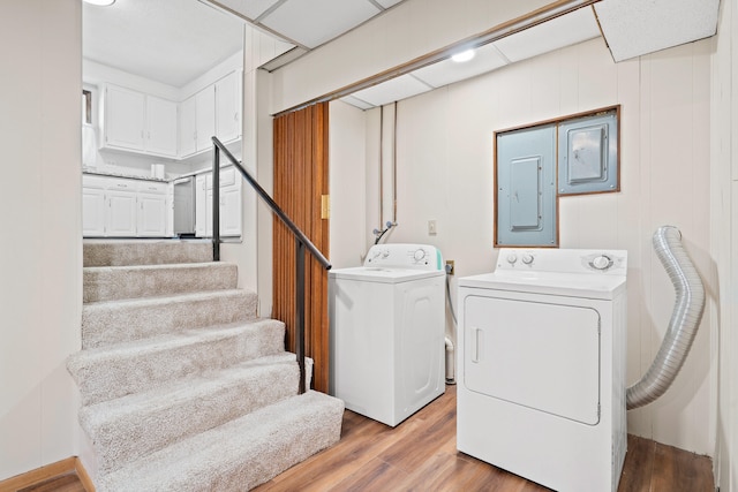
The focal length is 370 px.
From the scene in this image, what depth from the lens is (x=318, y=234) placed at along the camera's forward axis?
2.53 metres

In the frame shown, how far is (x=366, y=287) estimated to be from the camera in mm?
2254

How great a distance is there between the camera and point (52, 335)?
179cm

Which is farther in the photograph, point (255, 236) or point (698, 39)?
point (255, 236)

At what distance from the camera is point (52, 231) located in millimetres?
1796

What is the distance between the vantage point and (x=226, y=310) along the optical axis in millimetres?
2502

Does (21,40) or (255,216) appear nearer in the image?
(21,40)

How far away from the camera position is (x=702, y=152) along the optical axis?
5.88 feet

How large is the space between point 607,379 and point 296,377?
1.57 metres

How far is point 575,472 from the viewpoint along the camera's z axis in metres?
1.54

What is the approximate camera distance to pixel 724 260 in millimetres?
1317

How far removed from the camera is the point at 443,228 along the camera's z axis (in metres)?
2.73

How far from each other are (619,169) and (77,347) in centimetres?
301

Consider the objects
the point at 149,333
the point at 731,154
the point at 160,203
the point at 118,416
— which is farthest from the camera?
the point at 160,203

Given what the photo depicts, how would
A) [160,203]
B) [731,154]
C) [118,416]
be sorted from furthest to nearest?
[160,203], [118,416], [731,154]

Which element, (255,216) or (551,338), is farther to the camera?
(255,216)

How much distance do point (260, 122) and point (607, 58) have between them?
2.27 m

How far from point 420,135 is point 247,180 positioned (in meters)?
1.34

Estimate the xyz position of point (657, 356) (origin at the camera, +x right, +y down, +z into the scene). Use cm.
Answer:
(139, 53, 177)

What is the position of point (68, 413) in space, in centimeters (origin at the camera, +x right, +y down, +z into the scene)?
(-149, 83, 181)

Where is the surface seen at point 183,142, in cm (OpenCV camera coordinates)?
(-254, -143, 504)

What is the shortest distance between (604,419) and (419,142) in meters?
2.12

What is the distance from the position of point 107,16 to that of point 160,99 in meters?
1.63
